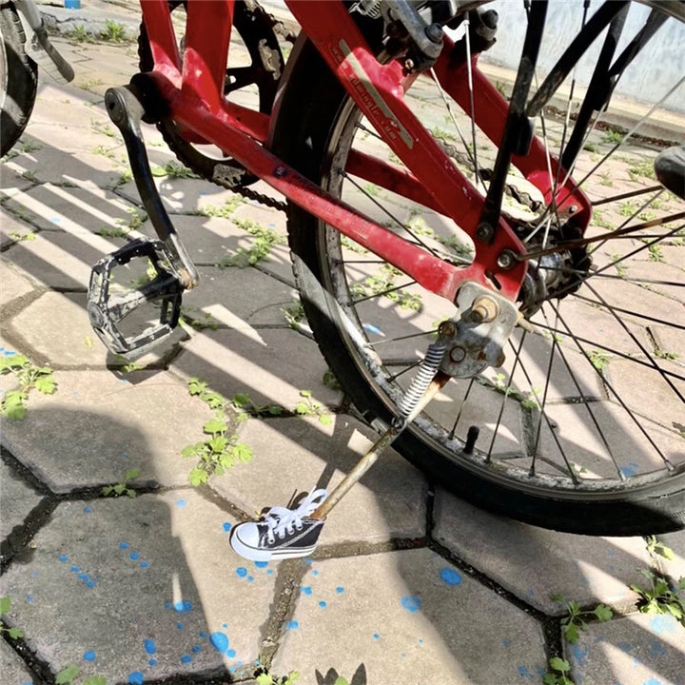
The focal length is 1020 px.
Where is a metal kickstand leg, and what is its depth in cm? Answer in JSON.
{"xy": [399, 423], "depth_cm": 76.1}
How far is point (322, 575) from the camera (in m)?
0.772
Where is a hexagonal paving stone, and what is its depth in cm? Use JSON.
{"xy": [407, 625], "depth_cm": 75.0}
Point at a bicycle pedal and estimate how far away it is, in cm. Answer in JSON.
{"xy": [134, 298], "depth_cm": 84.0}
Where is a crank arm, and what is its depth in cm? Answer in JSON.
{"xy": [141, 169], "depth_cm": 84.7}
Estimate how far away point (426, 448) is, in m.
0.858
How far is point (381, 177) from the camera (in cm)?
85.5
